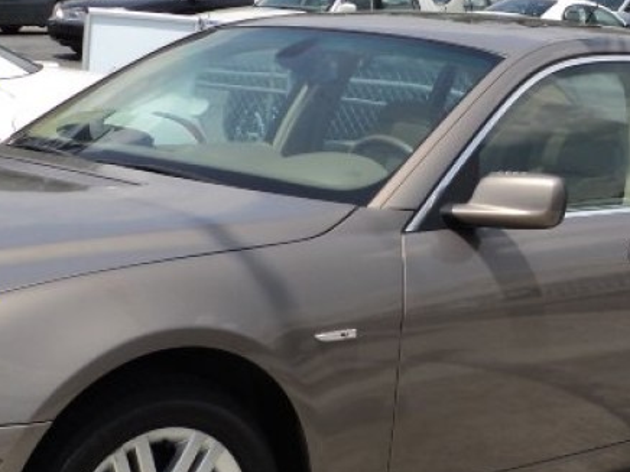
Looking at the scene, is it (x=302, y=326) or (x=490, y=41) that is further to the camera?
(x=490, y=41)

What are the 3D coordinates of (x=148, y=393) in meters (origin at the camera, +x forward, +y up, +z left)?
(3.89, -0.37, 0.39)

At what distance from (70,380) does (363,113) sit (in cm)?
152

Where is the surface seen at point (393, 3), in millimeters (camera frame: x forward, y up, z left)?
(27860, 3825, -1307)

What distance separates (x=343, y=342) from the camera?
4.22 m

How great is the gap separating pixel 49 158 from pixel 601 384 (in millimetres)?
1789

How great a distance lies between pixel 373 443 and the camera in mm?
4324

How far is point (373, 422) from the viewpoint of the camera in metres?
4.31

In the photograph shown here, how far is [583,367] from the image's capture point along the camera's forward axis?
4866 mm

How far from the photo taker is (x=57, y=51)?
30043 mm

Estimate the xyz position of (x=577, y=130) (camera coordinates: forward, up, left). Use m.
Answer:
(5.08, 0.32, -0.80)

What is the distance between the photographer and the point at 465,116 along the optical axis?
474 cm

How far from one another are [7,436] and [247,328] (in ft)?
2.21

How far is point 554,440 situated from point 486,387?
40 cm

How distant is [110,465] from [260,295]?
0.57 metres

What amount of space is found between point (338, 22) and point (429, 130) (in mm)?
856

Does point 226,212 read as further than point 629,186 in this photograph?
No

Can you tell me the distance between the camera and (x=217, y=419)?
4.01 m

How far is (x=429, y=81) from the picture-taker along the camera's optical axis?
4929mm

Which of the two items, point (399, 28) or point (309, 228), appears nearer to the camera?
point (309, 228)

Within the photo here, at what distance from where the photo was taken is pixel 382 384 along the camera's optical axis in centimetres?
431
